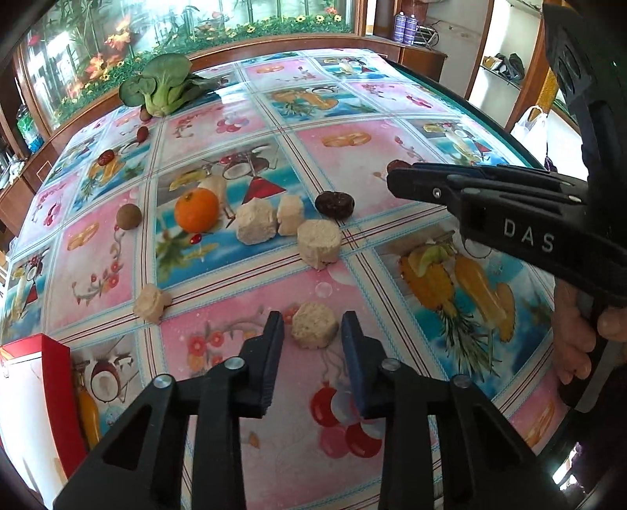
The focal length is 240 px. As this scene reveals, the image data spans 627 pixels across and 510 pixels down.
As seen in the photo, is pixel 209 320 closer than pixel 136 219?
Yes

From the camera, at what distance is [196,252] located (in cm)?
15.1

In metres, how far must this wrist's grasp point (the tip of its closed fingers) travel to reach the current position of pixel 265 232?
0.06

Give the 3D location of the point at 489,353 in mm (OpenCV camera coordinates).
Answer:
(112, 59, 112)

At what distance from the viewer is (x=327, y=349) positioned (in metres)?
0.12

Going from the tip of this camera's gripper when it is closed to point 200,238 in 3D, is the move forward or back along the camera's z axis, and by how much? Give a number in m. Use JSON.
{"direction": "forward", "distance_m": 0.027}

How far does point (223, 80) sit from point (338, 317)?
44.8 centimetres

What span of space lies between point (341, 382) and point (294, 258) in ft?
0.26

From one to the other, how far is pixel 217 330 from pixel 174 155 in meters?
0.20

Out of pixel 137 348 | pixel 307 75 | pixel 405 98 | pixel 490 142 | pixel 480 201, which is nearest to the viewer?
pixel 480 201

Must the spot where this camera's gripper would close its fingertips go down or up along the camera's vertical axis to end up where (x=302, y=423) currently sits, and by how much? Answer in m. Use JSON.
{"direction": "down", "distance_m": 0.046}

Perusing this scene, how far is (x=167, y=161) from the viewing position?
0.21 meters

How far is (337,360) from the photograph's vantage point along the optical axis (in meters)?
0.12

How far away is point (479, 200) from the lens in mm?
63

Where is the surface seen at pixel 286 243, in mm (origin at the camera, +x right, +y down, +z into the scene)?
(-16, -10, 155)

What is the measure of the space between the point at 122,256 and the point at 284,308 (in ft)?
0.46

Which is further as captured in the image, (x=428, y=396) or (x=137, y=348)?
(x=137, y=348)

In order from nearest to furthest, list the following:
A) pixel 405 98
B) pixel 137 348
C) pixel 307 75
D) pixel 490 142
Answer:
1. pixel 137 348
2. pixel 490 142
3. pixel 405 98
4. pixel 307 75

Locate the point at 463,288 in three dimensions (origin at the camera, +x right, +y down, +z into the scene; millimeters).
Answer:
(101, 20, 137)

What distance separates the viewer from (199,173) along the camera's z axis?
192 millimetres

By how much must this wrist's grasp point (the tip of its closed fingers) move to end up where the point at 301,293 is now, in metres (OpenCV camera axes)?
(-0.005, -0.015, 0.007)

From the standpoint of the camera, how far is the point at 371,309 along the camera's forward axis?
132 mm

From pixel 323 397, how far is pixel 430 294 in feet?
0.29

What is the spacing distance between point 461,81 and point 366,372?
1.75 meters

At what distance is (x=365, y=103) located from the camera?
0.27 meters

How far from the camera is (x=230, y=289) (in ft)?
0.45

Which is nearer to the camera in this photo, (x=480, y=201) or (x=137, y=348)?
(x=480, y=201)
